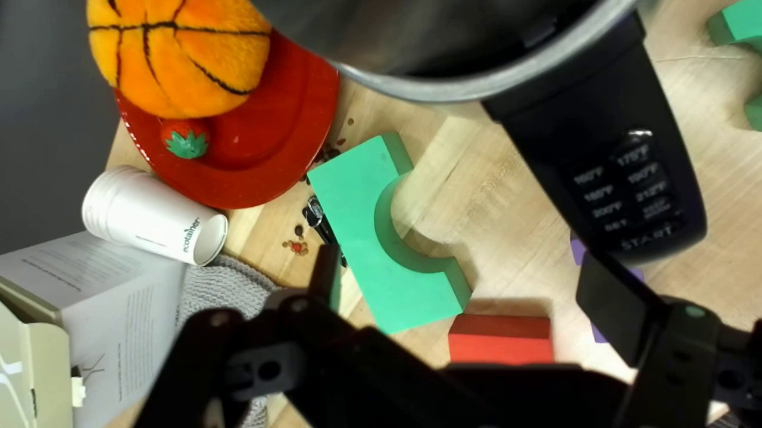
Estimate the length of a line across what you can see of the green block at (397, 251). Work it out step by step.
True span: about 15.2 cm
Edge pixels: (350, 149), (430, 321)
Span in the image = sqrt((430 - 350)^2 + (321 - 149)^2) = 190 px
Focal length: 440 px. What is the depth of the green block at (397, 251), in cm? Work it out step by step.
Depth = focal length * true span / span in the image = 440 * 15.2 / 190 = 35.2 cm
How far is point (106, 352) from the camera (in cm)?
41.1
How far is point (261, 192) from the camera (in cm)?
40.2
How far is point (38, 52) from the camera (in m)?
1.975
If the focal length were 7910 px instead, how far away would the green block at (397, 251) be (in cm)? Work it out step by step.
Depth = focal length * true span / span in the image = 7910 * 15.2 / 190 = 632.8 cm
